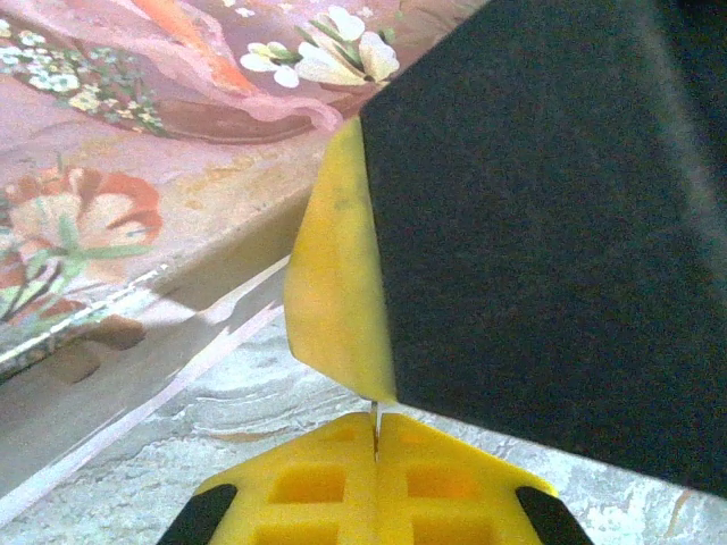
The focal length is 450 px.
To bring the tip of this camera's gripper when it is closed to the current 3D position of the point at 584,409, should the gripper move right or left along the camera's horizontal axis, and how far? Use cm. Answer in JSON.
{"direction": "right", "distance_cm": 1.7}

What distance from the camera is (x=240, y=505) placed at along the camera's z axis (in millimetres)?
59

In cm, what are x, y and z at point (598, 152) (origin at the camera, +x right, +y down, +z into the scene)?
(2.0, -1.1, 3.9)

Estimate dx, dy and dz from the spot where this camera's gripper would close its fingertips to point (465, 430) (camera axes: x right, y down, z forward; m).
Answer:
(0.033, 0.022, 0.067)

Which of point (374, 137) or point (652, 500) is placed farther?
point (652, 500)

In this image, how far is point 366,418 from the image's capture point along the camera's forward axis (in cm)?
8.6

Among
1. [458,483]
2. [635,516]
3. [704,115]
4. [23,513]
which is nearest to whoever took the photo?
[704,115]

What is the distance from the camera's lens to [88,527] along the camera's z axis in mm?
112

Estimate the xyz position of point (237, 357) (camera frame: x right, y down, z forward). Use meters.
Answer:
(-0.042, 0.027, 0.144)

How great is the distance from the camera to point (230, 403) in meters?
0.137

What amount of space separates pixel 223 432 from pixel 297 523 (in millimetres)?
83

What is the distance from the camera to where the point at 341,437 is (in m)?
0.080

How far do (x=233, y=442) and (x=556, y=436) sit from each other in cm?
11.6

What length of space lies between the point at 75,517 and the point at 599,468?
0.175 meters

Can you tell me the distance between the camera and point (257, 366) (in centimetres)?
14.5

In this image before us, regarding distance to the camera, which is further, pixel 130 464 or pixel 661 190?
pixel 130 464

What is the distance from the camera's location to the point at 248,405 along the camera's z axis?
0.454ft

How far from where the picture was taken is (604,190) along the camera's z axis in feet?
0.126

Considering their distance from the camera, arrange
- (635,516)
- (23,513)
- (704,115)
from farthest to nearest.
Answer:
(635,516), (23,513), (704,115)

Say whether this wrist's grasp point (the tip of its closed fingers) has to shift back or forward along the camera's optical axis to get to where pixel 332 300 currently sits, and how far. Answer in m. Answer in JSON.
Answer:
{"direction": "back", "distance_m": 0.037}

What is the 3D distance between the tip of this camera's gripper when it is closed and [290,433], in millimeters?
55

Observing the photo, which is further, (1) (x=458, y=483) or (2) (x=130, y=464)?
(2) (x=130, y=464)

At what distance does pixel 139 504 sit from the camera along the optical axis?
118mm

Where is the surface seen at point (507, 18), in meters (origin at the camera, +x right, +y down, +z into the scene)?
(0.014, -0.025, 0.044)

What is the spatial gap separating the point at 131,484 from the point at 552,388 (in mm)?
123
